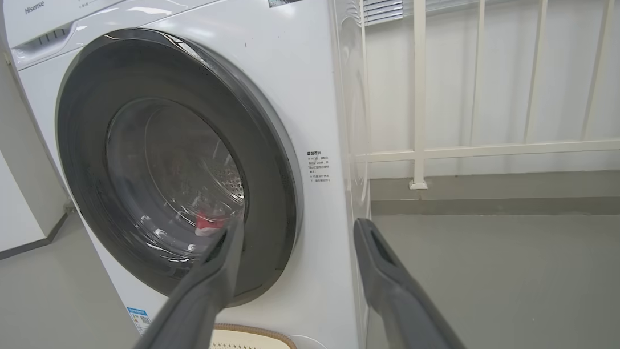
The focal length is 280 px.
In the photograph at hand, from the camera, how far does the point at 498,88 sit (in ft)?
4.153

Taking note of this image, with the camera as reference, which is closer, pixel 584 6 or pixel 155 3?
pixel 155 3

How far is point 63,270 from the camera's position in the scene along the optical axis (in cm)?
116.5

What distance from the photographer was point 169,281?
531 millimetres

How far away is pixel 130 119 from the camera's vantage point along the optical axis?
498 millimetres

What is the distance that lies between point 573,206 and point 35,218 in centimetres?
256.1

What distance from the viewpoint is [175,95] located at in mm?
411

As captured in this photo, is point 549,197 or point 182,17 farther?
point 549,197

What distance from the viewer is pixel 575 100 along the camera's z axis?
117.4 cm

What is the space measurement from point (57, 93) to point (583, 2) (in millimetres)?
1646

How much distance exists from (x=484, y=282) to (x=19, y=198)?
7.078 feet

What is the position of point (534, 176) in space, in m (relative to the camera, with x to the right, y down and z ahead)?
(1.004, 0.010, 1.305)

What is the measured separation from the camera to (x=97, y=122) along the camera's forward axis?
473 mm

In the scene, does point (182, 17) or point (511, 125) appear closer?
point (182, 17)

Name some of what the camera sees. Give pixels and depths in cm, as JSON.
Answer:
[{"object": "white washing machine", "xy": [319, 89], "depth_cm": 37.8}, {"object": "grey floor", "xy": [523, 272], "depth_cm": 83.3}, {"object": "white railing", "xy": [418, 89], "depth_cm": 124.2}]

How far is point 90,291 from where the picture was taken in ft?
3.242

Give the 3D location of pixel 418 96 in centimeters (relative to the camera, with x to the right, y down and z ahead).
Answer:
(45.4, -32.7, 125.1)

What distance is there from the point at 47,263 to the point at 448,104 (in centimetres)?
209.8
